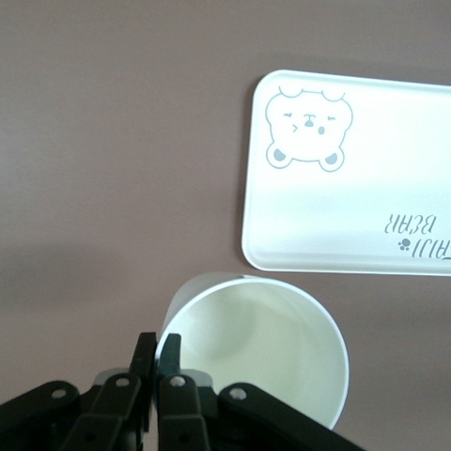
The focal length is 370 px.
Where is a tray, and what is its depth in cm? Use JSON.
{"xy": [363, 164], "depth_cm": 42.2}
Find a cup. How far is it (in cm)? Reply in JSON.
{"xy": [252, 329], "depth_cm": 21.3}
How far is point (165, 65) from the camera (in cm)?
38.7
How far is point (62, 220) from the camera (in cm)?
39.9
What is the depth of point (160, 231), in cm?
41.2
